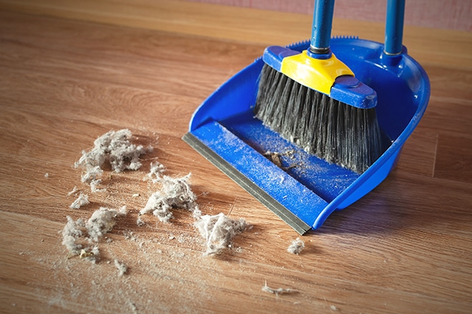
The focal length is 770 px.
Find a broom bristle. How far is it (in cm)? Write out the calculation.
Pixel: (318, 121)
Edge pixels: (259, 90), (380, 155)
Span in the image = sqrt((380 - 259)^2 + (155 - 90)^2) = 137 px
Actual span: about 20.4 cm
Depth = focal length * actual span / span in the image = 770 * 20.4 / 137 = 114.7 cm
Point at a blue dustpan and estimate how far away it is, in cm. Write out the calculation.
Pixel: (299, 168)
Edge pixels: (217, 165), (428, 95)
Span in the image = sqrt((428 - 217)^2 + (165 - 95)^2) = 222 px
Actual span: about 33.5 cm
Depth = focal length * actual span / span in the image = 770 * 33.5 / 222 = 116.2 cm
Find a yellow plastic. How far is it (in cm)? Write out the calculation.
Pixel: (314, 71)
Edge pixels: (281, 66), (353, 76)
Span in the image = sqrt((353 - 281)^2 + (76 - 66)^2) = 73 px
Actual span: about 10.3 cm
Depth = focal length * actual span / span in the image = 770 * 10.3 / 73 = 108.6 cm
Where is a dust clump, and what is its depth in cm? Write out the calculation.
Pixel: (110, 155)
Edge pixels: (76, 168), (151, 148)
Span in the image = sqrt((151 - 76)^2 + (168 - 148)^2) = 78 px
Actual span: about 11.9 cm
Depth = focal length * actual span / span in the image = 770 * 11.9 / 78 = 117.5 cm
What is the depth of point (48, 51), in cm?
150.3
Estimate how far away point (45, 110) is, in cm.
130.2
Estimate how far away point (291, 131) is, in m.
1.19
